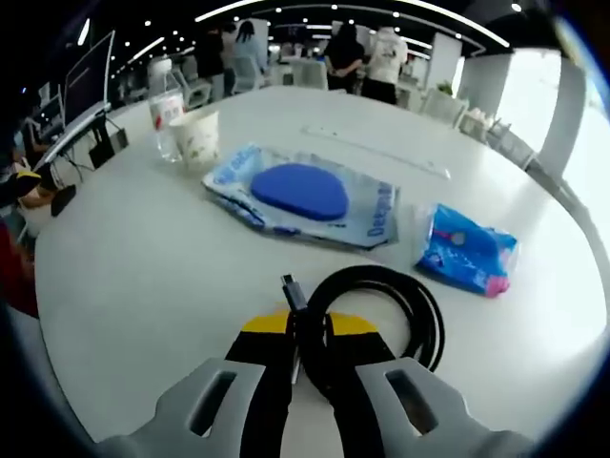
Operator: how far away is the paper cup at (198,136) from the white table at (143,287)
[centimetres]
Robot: About 18 cm, straight-line.
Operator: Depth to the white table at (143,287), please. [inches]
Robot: It's roughly 5 in from the lens.
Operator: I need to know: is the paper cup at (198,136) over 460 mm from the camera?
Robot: No.
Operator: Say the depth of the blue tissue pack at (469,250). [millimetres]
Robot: Looks like 161 mm.
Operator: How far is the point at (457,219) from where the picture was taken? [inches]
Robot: Looks like 6 in.
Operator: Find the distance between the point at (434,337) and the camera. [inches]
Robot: Its depth is about 4 in.
